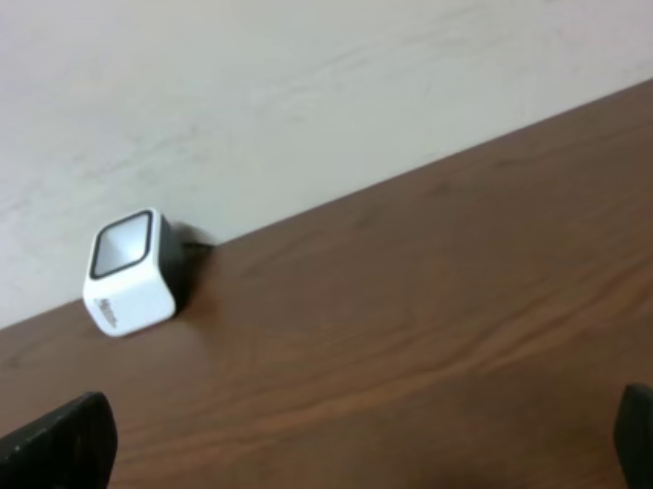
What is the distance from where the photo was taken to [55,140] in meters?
0.584

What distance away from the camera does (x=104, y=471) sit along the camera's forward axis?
0.091m

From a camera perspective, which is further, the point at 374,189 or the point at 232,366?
the point at 374,189

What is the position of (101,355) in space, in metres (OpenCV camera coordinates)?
(-0.232, 0.115, 0.524)

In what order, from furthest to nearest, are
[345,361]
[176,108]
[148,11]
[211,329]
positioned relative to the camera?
[176,108]
[148,11]
[211,329]
[345,361]

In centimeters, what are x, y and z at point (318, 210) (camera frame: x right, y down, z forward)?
(-0.9, -4.1, 60.9)

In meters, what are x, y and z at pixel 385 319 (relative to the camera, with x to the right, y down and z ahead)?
(0.047, 0.059, 0.388)

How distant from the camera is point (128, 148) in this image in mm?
590

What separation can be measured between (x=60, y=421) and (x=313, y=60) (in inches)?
20.40

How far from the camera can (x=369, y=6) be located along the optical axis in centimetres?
52.2

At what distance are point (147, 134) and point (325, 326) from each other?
0.330m

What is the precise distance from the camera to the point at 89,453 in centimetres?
8.7

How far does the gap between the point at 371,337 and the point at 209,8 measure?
38.0 centimetres

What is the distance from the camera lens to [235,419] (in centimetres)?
36.0

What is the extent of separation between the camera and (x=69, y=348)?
56.6cm

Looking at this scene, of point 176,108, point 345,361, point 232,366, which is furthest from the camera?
point 176,108

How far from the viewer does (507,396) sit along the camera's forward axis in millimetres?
282

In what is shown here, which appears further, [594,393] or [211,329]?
[211,329]

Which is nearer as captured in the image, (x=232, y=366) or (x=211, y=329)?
(x=232, y=366)

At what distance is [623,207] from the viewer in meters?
0.383

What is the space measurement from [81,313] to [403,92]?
0.476m

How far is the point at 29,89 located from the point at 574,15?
0.599 metres

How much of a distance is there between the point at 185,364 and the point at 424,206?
0.916 ft
